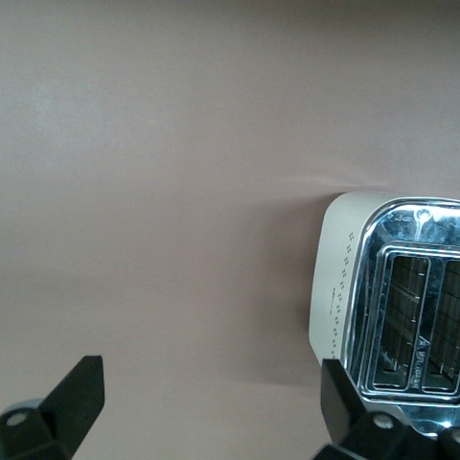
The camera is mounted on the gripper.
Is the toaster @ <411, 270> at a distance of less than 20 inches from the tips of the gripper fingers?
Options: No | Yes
Yes
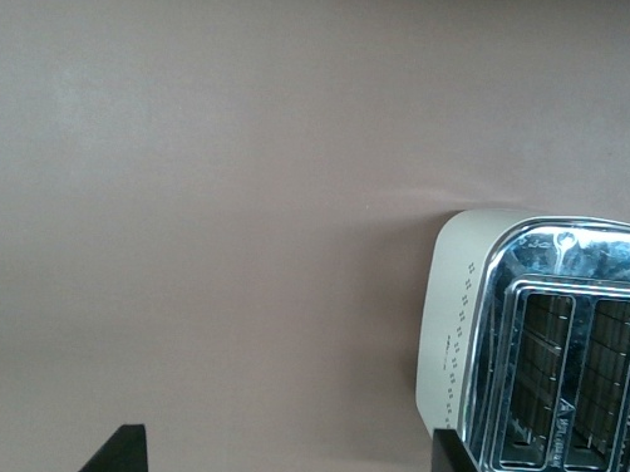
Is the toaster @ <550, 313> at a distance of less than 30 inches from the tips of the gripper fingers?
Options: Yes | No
Yes
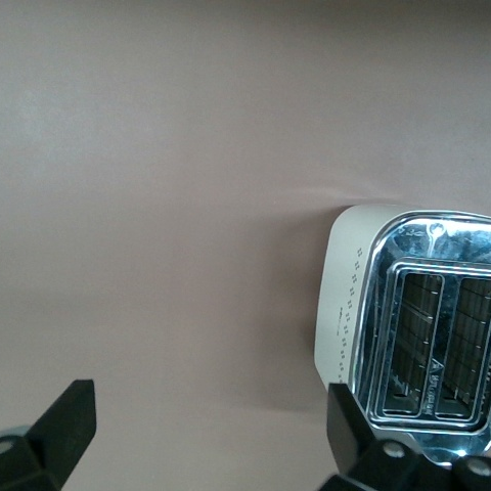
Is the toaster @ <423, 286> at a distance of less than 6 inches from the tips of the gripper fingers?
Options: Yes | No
No
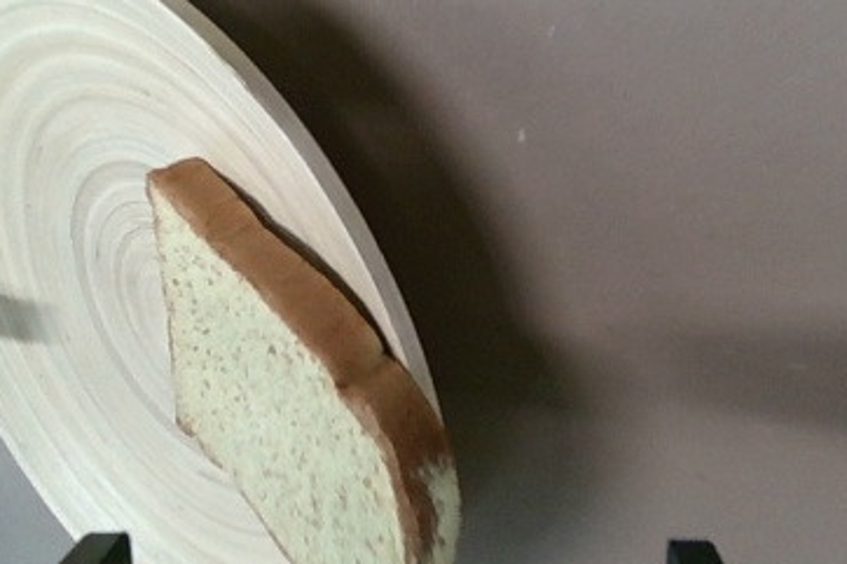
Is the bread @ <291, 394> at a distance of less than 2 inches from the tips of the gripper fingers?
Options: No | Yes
No
